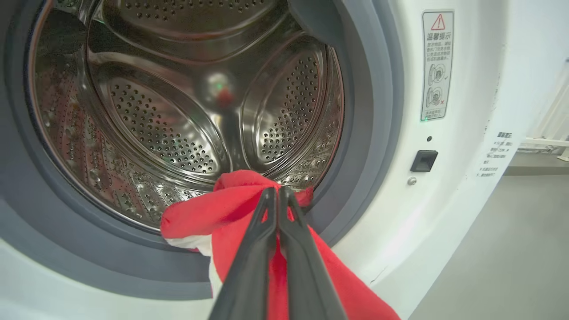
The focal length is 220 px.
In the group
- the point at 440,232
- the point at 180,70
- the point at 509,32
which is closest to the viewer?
the point at 509,32

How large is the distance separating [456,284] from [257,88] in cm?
78.8

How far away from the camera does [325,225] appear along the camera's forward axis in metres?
0.209

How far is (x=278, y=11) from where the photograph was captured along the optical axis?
1.446 ft

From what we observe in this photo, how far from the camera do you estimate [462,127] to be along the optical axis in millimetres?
178

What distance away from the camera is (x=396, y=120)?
168mm

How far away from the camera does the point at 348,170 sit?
19.5cm

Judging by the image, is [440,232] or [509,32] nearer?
[509,32]

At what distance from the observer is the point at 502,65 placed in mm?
145

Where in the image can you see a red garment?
(200, 218)

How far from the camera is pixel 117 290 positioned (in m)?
0.196

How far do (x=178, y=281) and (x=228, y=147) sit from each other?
362mm

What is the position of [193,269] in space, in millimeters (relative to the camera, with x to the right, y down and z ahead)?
(-100, 124, 236)

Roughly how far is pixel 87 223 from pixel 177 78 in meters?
0.340

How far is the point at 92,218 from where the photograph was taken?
222 millimetres

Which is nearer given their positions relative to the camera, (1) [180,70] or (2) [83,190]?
(2) [83,190]

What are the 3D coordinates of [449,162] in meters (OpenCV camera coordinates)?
(0.150, 0.006, 0.193)

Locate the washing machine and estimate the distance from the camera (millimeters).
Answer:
[448,186], 200 millimeters

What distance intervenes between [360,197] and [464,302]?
0.660 meters
